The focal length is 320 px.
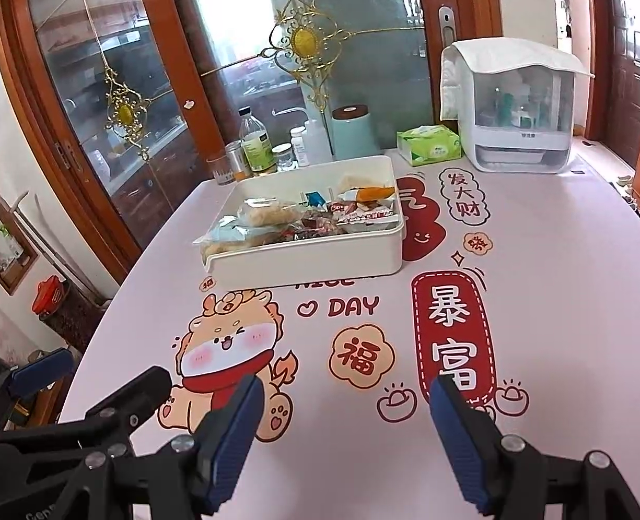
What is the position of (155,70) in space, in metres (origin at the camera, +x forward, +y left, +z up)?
(0.767, 0.515, 0.597)

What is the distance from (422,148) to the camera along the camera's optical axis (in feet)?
2.20

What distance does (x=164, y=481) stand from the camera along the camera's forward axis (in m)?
0.06

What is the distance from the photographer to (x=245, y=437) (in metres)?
0.09

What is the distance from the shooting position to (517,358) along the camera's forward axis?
0.31 metres

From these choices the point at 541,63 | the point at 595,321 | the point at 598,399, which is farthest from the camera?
the point at 541,63

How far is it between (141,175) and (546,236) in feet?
4.08

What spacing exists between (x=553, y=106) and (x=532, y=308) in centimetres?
45.9

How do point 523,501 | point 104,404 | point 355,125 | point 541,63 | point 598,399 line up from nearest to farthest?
point 523,501 < point 104,404 < point 598,399 < point 541,63 < point 355,125

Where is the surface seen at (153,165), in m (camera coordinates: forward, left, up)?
(1.007, 0.599, 0.353)

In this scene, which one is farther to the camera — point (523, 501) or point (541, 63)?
point (541, 63)

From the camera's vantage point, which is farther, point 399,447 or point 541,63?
point 541,63

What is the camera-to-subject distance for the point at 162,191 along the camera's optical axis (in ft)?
3.56

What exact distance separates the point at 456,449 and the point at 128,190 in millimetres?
1342

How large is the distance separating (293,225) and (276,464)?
0.36 metres

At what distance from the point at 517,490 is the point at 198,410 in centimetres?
40.7

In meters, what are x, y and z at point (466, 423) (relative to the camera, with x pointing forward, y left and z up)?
(0.080, -0.044, -0.049)

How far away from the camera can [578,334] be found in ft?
1.00

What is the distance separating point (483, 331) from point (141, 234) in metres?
1.35

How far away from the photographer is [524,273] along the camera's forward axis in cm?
40.3

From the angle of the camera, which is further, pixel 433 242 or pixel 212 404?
pixel 433 242

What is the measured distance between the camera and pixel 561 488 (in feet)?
0.17

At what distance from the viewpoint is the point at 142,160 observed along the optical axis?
3.270ft
